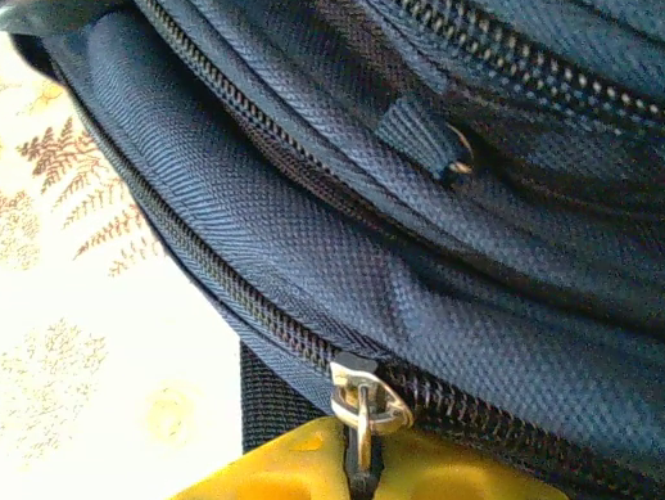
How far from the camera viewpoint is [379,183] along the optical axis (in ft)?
0.267

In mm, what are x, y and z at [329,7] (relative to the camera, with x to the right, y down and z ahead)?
(0, -41, 85)

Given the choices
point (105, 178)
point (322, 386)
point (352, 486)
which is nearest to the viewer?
point (352, 486)

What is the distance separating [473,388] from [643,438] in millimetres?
24

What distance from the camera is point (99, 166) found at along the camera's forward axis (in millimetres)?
249

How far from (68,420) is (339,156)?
18.0cm

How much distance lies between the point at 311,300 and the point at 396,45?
43 mm

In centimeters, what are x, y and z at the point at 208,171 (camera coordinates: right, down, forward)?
(-2.2, -1.4, 9.1)

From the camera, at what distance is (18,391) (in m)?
0.213

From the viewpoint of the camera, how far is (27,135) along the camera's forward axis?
0.882ft

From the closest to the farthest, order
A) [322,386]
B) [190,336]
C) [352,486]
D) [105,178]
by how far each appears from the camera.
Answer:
[352,486] → [322,386] → [190,336] → [105,178]

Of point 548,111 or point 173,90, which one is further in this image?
point 173,90

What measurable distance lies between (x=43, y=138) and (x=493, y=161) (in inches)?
10.28

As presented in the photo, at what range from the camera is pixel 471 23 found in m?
0.072

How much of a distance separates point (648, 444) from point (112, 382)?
0.192 metres

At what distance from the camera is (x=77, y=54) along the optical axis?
12.1 cm

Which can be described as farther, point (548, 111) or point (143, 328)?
point (143, 328)

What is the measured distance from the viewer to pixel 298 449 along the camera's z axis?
79mm

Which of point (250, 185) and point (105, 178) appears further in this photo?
point (105, 178)

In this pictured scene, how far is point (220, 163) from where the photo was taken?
9.1cm

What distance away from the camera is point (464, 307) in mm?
78

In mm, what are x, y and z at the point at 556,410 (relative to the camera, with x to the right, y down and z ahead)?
(32, 23, 71)

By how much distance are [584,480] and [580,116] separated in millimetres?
57
